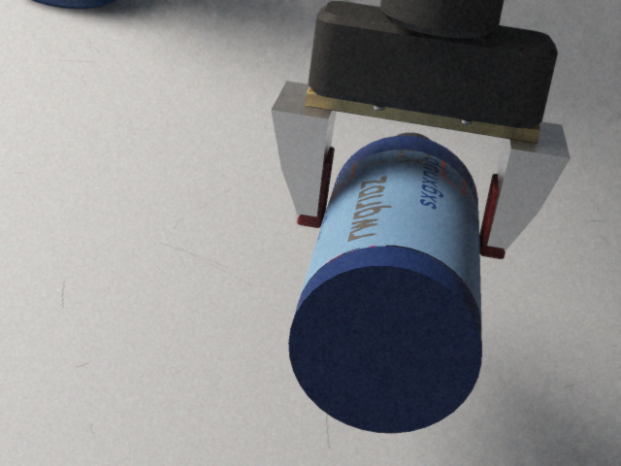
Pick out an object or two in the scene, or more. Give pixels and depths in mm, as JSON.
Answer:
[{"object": "bottle", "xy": [393, 290], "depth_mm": 348}]

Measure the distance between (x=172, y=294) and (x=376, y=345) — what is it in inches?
8.22

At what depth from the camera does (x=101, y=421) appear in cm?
47.3

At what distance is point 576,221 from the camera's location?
28.02 inches

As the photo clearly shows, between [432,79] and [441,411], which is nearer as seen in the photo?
[441,411]

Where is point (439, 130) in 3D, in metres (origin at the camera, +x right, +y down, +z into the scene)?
(0.090, -0.072, 0.739)

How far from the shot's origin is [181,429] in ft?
1.588

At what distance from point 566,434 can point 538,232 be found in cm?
16.6

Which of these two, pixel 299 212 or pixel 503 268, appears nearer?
pixel 299 212

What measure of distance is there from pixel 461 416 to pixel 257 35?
0.334m

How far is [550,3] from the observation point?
3.129ft

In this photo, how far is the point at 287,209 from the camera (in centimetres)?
62.3

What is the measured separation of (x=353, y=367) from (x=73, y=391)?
0.172 m

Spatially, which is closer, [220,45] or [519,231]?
[519,231]

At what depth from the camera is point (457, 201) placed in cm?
41.6

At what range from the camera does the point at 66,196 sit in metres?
0.570

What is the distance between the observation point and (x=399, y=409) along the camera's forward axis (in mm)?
366

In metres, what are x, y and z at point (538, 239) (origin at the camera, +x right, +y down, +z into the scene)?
(0.147, 0.004, 0.683)
